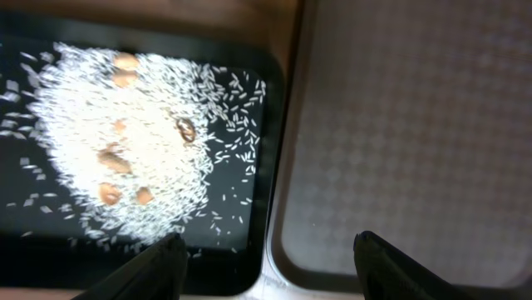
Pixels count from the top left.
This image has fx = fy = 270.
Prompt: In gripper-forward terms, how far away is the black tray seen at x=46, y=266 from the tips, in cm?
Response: ~7.5 centimetres

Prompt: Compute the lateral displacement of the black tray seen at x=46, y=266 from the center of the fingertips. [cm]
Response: left 17.0 centimetres

